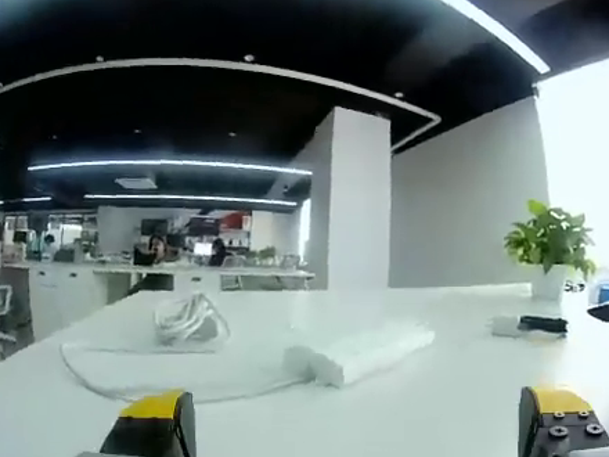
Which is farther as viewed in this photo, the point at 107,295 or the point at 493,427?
the point at 107,295

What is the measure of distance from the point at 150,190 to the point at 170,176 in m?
0.485

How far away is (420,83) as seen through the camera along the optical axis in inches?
101.84

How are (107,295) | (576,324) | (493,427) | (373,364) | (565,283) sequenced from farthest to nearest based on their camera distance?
(107,295), (565,283), (576,324), (373,364), (493,427)

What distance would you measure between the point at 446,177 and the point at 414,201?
60.0 cm

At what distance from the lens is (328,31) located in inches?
83.25

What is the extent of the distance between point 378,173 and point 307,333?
287.4cm

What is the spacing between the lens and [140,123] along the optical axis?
3.624 meters

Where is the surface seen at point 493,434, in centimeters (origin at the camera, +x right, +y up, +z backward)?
(12.8, -14.4, -13.6)

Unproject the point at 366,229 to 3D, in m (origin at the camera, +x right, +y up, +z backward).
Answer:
(0.638, -0.005, -3.001)

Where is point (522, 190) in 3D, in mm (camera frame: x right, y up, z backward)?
(1911, 398, -2072)

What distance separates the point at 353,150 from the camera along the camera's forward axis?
3.044 metres

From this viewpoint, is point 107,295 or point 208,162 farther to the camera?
point 208,162

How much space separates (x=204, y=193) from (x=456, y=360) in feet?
18.331

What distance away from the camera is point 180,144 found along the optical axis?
14.155 ft

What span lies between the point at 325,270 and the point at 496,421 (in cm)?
273.3

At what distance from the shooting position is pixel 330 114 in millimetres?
3195

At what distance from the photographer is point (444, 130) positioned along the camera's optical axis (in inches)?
124.69

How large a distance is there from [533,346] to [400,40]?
258.4 cm

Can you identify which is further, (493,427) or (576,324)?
(576,324)

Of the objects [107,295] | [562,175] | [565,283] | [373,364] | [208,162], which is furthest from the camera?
[208,162]

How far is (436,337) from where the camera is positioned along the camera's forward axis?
0.412m

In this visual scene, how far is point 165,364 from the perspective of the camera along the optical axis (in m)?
0.269
